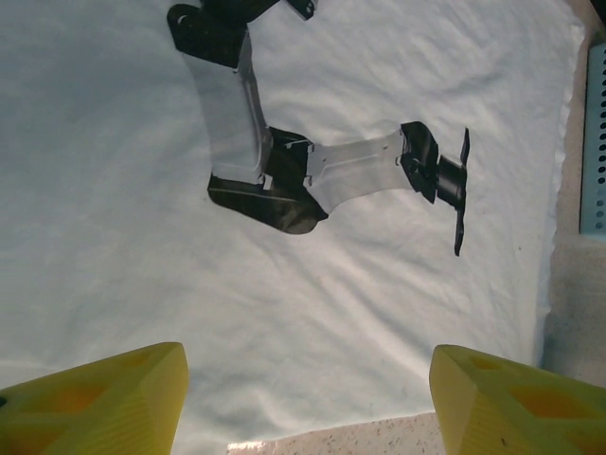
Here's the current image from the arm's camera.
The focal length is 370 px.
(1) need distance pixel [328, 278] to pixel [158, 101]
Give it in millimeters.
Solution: 147 mm
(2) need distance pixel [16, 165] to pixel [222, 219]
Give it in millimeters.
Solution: 94 mm
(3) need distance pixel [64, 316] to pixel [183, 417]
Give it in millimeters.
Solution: 80 mm
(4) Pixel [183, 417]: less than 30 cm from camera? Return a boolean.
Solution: true
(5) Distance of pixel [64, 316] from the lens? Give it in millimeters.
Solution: 163 mm
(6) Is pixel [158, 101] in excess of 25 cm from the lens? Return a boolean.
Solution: false
